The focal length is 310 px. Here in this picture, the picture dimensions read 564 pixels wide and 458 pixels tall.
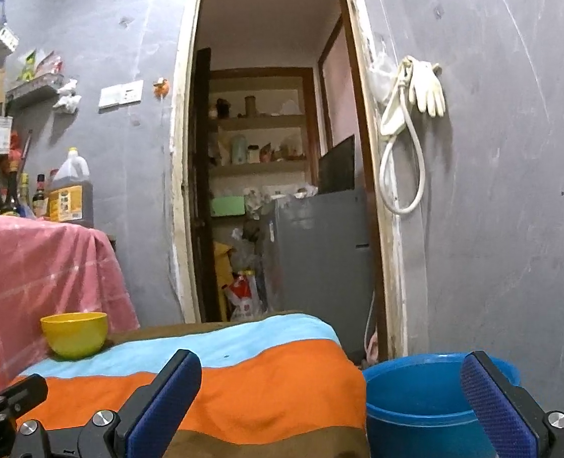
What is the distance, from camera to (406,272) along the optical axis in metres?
1.034

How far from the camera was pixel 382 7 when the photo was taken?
1.099m

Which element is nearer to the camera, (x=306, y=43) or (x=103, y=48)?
(x=103, y=48)

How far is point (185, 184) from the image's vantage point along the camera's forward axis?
0.993 m

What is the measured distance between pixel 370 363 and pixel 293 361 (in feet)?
3.762

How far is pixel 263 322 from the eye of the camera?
51.5cm

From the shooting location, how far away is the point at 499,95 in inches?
23.46

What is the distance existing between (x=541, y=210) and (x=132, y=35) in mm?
1480

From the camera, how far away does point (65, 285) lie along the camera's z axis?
1.836ft

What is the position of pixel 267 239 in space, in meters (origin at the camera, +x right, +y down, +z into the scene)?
(-0.077, 0.052, 1.600)

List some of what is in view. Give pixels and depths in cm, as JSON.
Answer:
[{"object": "blue plastic bucket", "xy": [426, 441], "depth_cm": 28.2}]

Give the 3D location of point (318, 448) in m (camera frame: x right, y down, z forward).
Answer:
(0.024, 0.182, 0.211)

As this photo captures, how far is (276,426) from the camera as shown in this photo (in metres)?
0.237

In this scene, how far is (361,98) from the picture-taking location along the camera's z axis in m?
1.144

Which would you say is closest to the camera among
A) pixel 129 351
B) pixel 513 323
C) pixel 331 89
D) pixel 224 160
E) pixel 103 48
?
pixel 129 351

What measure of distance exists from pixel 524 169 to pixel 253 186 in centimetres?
194.8

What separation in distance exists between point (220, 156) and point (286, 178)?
0.536 meters

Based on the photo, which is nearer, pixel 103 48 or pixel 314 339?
pixel 314 339
